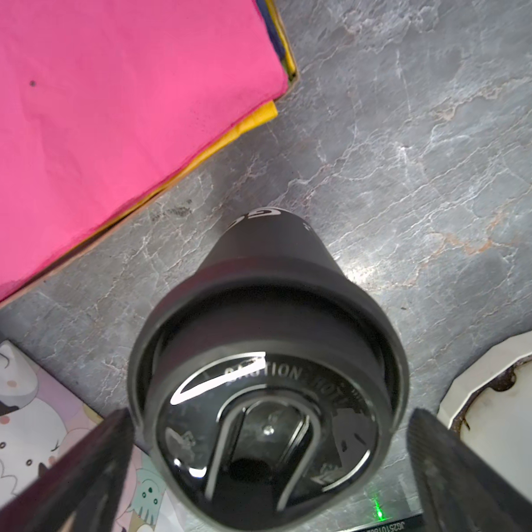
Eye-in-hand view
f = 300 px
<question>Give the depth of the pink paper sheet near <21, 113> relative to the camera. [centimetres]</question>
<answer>The pink paper sheet near <21, 113> sits about 11.9 cm away.</answer>
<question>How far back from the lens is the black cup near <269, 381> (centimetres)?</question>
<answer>7.4 cm, roughly.</answer>
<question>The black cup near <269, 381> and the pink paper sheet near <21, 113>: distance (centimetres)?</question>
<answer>roughly 13.6 cm</answer>
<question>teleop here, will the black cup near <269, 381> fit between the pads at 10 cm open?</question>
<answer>Yep.</answer>
